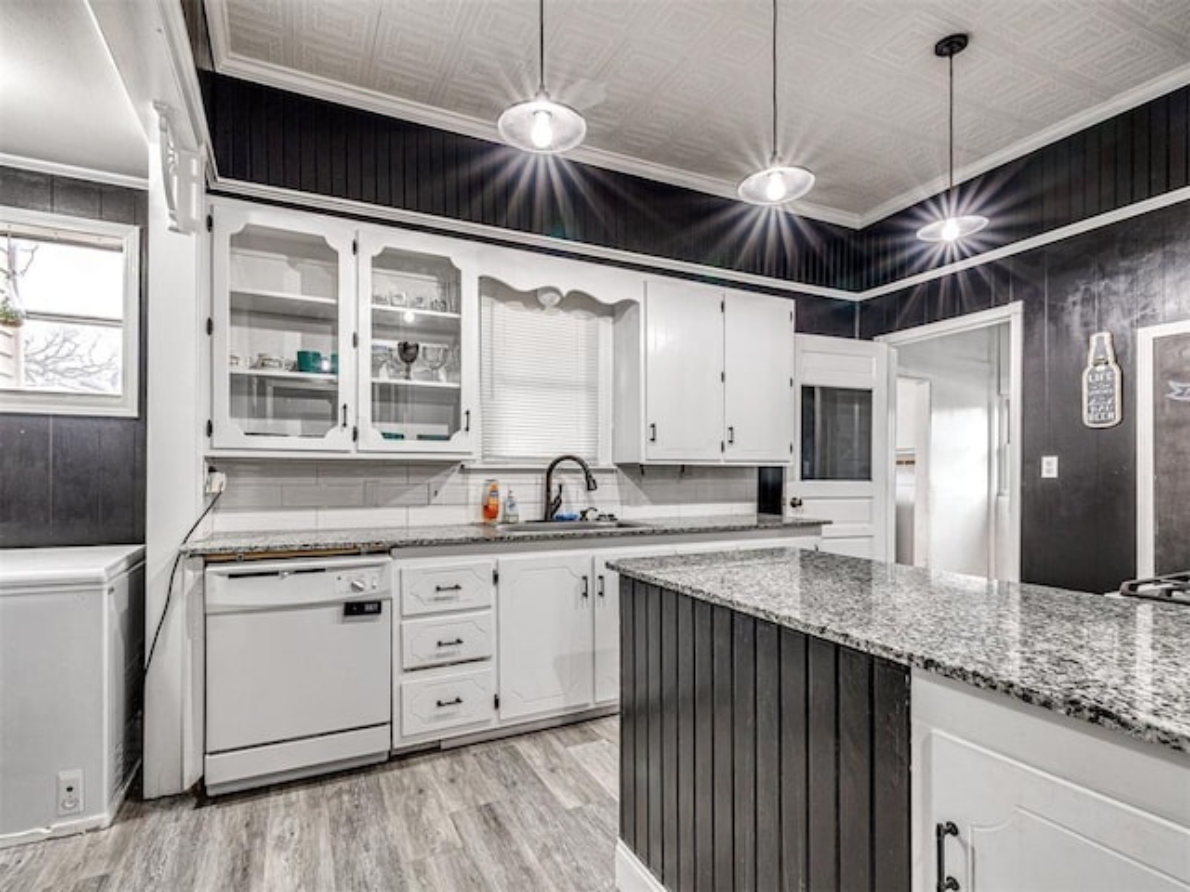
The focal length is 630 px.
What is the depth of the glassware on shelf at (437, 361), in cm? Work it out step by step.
Endpoints: (435, 344), (435, 381)
Real size ≈ 18.1 cm
Size in pixels = 381 − 344 = 37 px
Depth = focal length × real size / size in pixels = 630 × 18.1 / 37 = 308.2 cm
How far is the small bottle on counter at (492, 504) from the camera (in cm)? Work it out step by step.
Endpoints: (493, 480), (489, 524)
Real size ≈ 23.3 cm
Size in pixels = √((493 − 489)² + (524 − 480)²) = 44 px
Depth = focal length × real size / size in pixels = 630 × 23.3 / 44 = 333.6 cm
